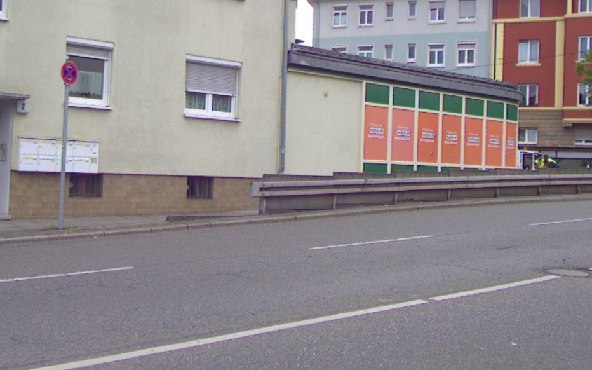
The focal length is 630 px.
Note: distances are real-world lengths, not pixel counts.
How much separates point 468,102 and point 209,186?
10.6 meters

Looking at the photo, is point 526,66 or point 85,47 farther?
point 526,66

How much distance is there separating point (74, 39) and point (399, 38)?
4318cm

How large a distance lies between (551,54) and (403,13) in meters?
11.2

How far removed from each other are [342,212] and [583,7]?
42811 millimetres

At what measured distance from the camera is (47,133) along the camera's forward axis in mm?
12077

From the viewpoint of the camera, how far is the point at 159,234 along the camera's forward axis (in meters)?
10.5

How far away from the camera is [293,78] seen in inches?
655

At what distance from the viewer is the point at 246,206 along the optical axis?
51.0ft

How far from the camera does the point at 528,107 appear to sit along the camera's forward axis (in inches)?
2013

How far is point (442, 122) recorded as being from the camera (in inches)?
822

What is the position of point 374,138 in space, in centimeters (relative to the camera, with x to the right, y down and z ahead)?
(222, -131, 1881)

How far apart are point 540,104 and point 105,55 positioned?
44.1 m

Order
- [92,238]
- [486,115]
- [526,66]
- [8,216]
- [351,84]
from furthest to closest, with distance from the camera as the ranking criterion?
[526,66]
[486,115]
[351,84]
[8,216]
[92,238]

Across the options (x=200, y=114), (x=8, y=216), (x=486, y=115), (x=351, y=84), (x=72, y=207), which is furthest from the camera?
(x=486, y=115)

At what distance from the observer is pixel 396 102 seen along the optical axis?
19.3 m

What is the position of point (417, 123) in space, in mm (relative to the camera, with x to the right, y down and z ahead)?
(3604, -1824, 19943)

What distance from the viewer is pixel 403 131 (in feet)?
64.3

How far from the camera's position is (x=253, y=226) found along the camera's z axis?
11.6 meters

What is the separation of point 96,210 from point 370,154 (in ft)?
28.1

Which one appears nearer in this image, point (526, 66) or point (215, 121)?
point (215, 121)

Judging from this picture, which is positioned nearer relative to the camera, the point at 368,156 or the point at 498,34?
the point at 368,156

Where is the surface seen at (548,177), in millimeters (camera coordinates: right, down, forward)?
(7675, -292, 21010)
